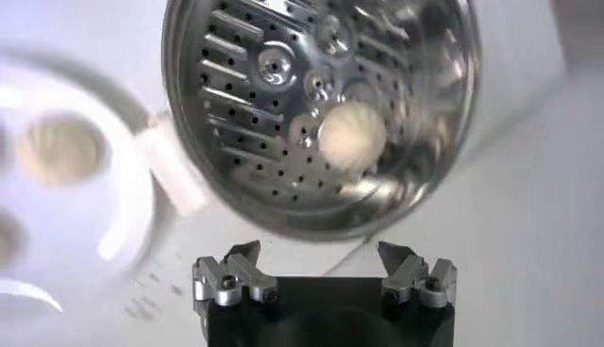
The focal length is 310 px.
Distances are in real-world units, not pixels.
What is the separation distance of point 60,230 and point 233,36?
1.121ft

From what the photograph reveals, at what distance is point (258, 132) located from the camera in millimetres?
329

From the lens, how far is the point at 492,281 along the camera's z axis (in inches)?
27.83

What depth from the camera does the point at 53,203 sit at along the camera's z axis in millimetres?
394

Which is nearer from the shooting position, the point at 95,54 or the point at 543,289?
the point at 95,54

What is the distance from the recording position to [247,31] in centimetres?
30.8

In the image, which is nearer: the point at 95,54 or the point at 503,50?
the point at 95,54

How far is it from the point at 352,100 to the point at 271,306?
0.862 feet

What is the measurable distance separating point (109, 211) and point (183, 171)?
0.768ft

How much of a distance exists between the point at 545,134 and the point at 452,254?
31.2 cm

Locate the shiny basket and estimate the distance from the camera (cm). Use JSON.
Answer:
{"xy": [283, 104], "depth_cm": 33.2}

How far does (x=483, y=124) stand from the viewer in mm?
623

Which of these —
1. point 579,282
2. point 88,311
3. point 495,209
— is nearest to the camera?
point 88,311

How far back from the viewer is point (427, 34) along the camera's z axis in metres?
0.35

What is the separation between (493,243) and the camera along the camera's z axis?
0.69m

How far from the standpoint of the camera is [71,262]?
41.3cm

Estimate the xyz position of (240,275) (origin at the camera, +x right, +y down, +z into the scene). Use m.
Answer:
(-0.034, 0.052, 0.158)

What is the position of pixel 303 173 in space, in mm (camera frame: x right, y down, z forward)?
(-2, -2, 352)
